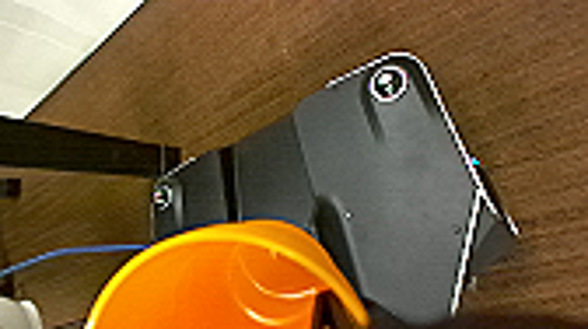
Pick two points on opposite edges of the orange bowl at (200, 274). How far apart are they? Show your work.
Physical size: about 8.4 cm
Edges: (117, 274), (341, 274)
Size in the image = 341 - 117 = 224 px
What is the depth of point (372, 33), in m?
0.727
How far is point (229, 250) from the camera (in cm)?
14.7
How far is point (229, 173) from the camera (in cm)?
67.8
